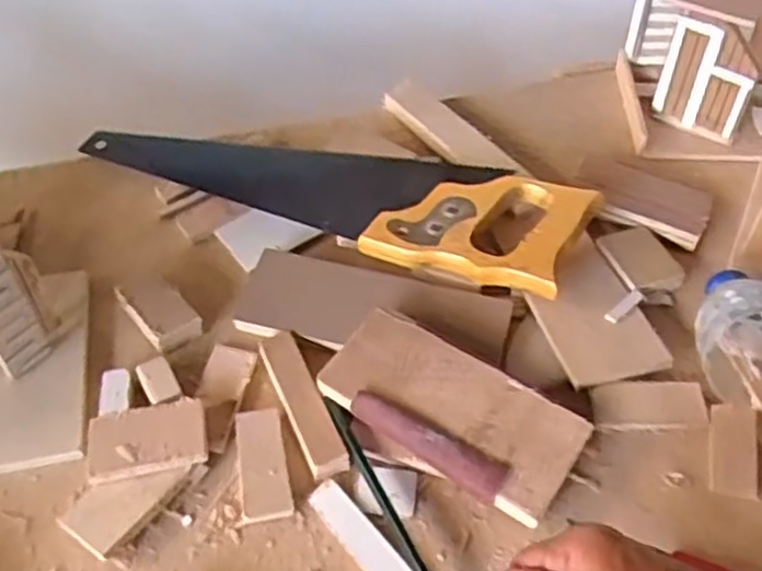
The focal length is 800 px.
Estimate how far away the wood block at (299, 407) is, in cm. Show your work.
Opposite edges: (274, 336), (335, 474)
Physical span ≈ 9.5 cm
Span in pixels = √((335 - 274)² + (474 - 336)²) = 151 px
Distance = focal length × physical span / span in pixels = 800 × 9.5 / 151 = 50.3 cm
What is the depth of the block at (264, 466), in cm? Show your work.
Opposite edges: (253, 410), (269, 520)
Physical span ≈ 6.7 cm
Span in pixels = √((269 - 253)² + (520 - 410)²) = 111 px
Distance = focal length × physical span / span in pixels = 800 × 6.7 / 111 = 48.3 cm
